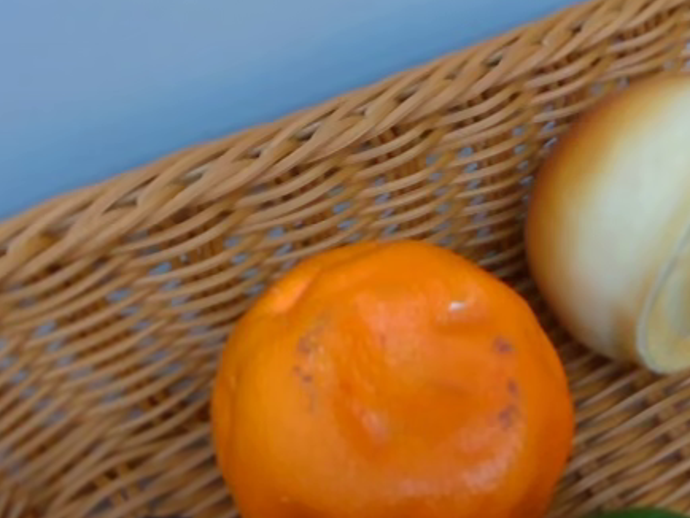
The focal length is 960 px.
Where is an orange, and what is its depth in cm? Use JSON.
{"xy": [396, 418], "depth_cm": 17.5}
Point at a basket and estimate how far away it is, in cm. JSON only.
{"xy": [73, 320], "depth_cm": 19.9}
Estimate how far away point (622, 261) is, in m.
0.20
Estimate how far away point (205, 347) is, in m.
0.22
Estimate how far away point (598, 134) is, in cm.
20.6
